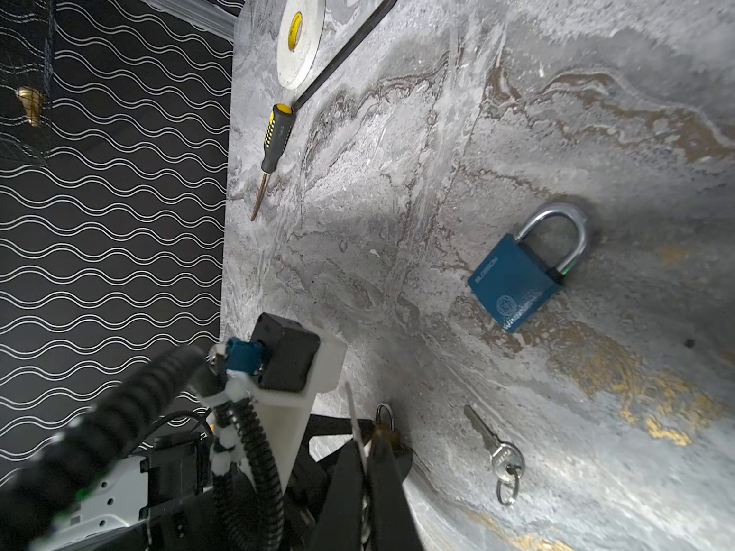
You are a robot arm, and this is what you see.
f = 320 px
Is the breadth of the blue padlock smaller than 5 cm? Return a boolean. true
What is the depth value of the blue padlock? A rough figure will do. It's roughly 16 cm from the lens.
